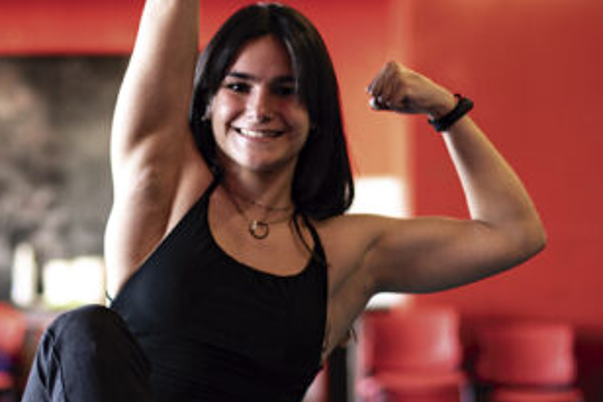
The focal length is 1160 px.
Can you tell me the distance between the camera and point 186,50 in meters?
1.82

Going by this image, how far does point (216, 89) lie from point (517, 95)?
4080 millimetres

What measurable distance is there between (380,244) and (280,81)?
364 millimetres

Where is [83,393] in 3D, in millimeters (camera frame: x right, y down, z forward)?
(-287, 253, 1519)

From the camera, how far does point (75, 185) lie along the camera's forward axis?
684 cm

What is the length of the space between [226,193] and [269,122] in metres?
0.15

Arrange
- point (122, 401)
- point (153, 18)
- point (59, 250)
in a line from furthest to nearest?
point (59, 250) → point (153, 18) → point (122, 401)

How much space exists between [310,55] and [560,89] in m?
4.15

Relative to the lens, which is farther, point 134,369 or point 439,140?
point 439,140

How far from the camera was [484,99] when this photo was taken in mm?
5822

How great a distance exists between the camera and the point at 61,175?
6826 mm

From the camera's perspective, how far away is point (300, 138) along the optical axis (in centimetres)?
195

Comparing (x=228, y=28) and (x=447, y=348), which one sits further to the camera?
(x=447, y=348)

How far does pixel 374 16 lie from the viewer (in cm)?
678

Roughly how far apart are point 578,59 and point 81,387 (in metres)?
4.77

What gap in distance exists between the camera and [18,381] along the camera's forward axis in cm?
631

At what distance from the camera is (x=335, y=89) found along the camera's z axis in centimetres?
201

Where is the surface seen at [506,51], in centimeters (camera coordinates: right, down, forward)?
(102, -74, 585)

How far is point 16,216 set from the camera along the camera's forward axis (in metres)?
6.80

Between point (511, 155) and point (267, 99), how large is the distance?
407 cm

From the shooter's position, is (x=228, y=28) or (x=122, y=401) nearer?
(x=122, y=401)

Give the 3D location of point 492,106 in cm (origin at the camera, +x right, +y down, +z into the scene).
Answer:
(95, -47, 583)

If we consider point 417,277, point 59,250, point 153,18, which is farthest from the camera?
point 59,250
